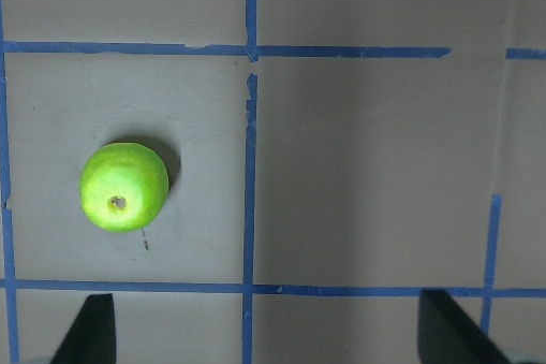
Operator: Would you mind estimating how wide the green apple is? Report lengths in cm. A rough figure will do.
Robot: 8 centimetres.
